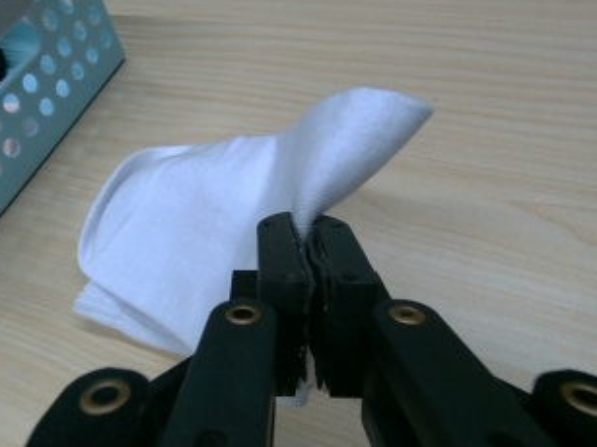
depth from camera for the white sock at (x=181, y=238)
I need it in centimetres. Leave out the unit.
17.5

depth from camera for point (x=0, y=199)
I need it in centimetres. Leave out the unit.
19.8

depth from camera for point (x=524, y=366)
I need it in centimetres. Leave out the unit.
14.9

